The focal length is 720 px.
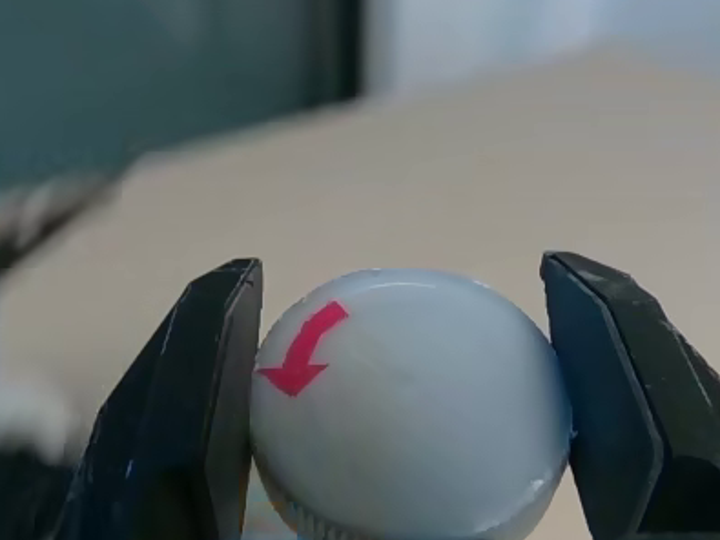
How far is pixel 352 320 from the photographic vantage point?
4.49 inches

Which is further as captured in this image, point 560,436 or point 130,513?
point 560,436

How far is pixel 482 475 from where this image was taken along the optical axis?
0.100 metres

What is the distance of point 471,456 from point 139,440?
0.149 ft

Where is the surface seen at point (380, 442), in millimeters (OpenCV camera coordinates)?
(3, 24, 102)

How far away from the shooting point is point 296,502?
0.103 metres

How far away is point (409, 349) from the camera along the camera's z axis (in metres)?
0.109

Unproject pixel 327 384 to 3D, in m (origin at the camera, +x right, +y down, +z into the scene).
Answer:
(-0.005, 0.017, 0.107)

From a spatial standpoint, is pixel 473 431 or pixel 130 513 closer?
pixel 130 513

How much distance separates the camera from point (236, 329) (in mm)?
104

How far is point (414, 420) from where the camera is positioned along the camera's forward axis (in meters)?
0.103

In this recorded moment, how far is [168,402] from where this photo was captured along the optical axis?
8.6cm

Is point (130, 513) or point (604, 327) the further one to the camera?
point (604, 327)

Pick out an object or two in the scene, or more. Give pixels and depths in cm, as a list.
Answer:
- round grey cap [401, 411]: 10.3 cm

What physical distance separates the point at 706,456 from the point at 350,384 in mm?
48

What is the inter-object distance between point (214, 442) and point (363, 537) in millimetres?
28

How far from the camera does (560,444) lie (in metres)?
0.106
